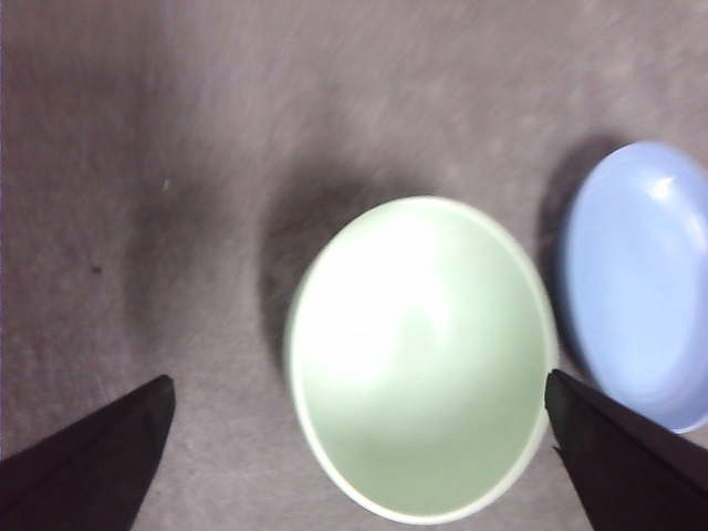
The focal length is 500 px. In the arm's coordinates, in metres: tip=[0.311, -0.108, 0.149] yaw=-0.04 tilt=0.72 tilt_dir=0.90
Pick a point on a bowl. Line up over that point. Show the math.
Bowl: pixel (420, 353)
Where the gripper would land: (240, 381)
Gap right in the image ≈ 0.095 m
Gap up in the image ≈ 0.013 m
Image right, in the arm's axes = (cos(yaw), sin(yaw)) = (cos(-0.04), sin(-0.04)) = (0.999, -0.040)
Image up, in the arm's axes = (-sin(yaw), cos(yaw)) = (0.040, 0.999)
Move = gap right × image right + gap up × image up = 0.095 × (0.999, -0.040) + 0.013 × (0.040, 0.999) = (0.095, 0.009) m
Goal = tip + move = (0.311, -0.108) + (0.095, 0.009) = (0.406, -0.099) m
Distance to move = √(0.095² + 0.009²) = 0.095 m
Lined up already (within 0.02 m)? 0.095 ≥ 0.02, so no
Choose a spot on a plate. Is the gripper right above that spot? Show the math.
Plate: pixel (637, 282)
Where the gripper would land: (240, 381)
Gap right in the image ≈ 0.277 m
Gap up in the image ≈ 0.064 m
Image right, in the arm's axes = (cos(yaw), sin(yaw)) = (cos(-0.04), sin(-0.04)) = (0.999, -0.040)
Image up, in the arm's axes = (-sin(yaw), cos(yaw)) = (0.040, 0.999)
Move = gap right × image right + gap up × image up = 0.277 × (0.999, -0.040) + 0.064 × (0.040, 0.999) = (0.279, 0.053) m
Goal = tip + move = (0.311, -0.108) + (0.279, 0.053) = (0.590, -0.055) m
Distance to move = √(0.279² + 0.053²) = 0.284 m
Lined up (within 0.02 m)? 0.284 ≥ 0.02, so no
